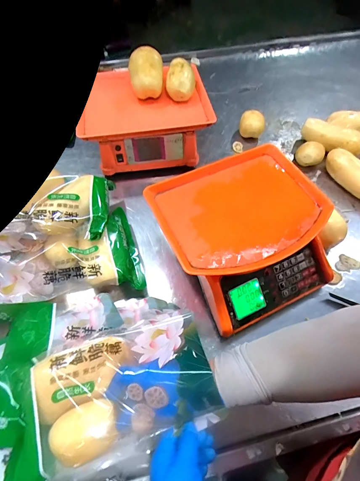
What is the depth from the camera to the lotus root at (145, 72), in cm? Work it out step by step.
Edges: (145, 45), (145, 99)
Actual size across the line of sight: about 12.6 cm
Apparent size = 99 - 45 = 54 px
Focal length: about 270 px
Distance = focal length * actual size / apparent size = 270 * 12.6 / 54 = 63.0 cm
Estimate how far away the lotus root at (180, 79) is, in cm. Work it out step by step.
Edges: (180, 57), (180, 102)
Actual size across the line of sight: about 10.3 cm
Apparent size = 102 - 57 = 45 px
Distance = focal length * actual size / apparent size = 270 * 10.3 / 45 = 61.8 cm
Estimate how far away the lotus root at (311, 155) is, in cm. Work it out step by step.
Edges: (294, 154), (325, 154)
Actual size across the line of sight: about 7.7 cm
Apparent size = 325 - 294 = 31 px
Distance = focal length * actual size / apparent size = 270 * 7.7 / 31 = 67.1 cm
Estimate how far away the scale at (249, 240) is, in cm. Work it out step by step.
Edges: (217, 161), (292, 303)
Actual size across the line of sight: about 29.5 cm
Apparent size = sqrt((292 - 217)^2 + (303 - 161)^2) = 161 px
Distance = focal length * actual size / apparent size = 270 * 29.5 / 161 = 49.5 cm
